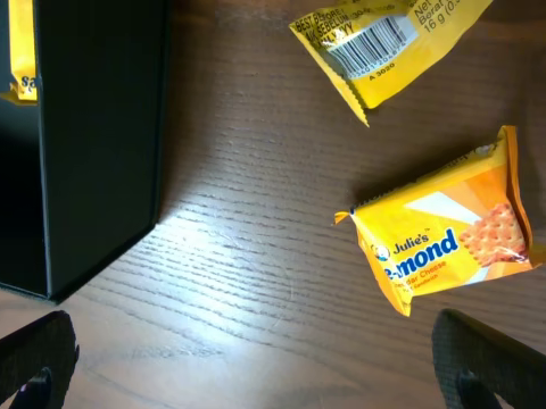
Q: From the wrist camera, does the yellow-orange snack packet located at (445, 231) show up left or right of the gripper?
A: right
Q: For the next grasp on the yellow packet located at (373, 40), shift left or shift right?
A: right
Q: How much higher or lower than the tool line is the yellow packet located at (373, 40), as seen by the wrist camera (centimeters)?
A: 7.0 up
